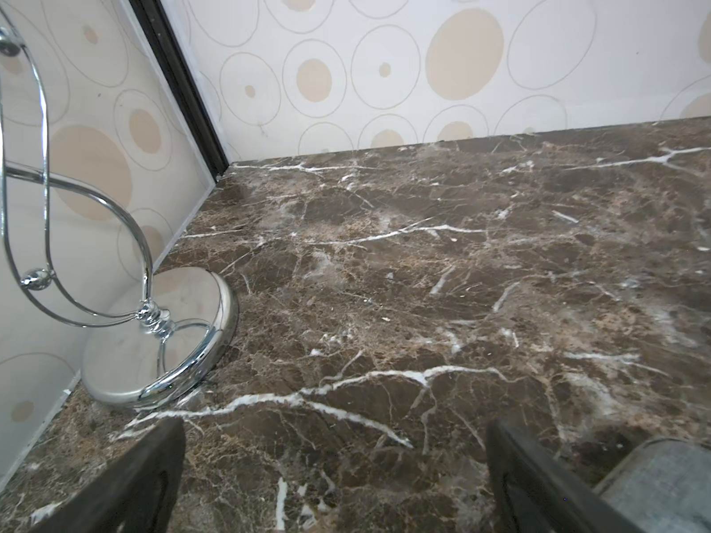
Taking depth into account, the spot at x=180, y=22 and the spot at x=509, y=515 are 62.7 centimeters apart.
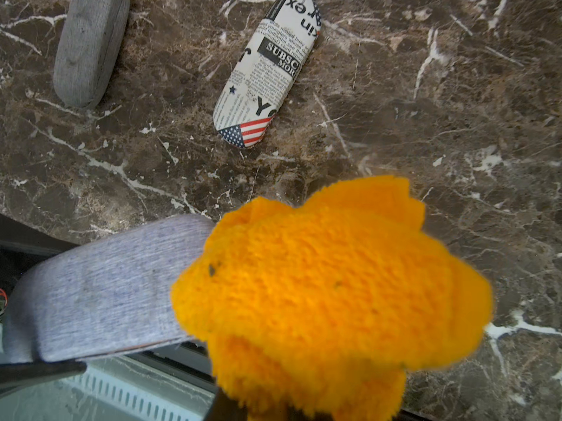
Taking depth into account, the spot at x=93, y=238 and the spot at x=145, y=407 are 22.4 centimeters apart.
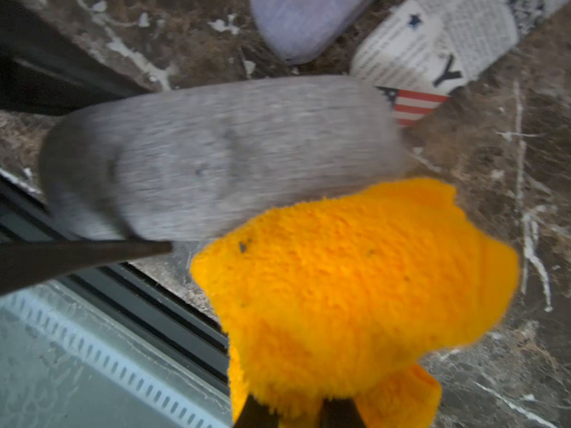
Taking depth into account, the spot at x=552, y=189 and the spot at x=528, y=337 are 11.9 centimeters apart.
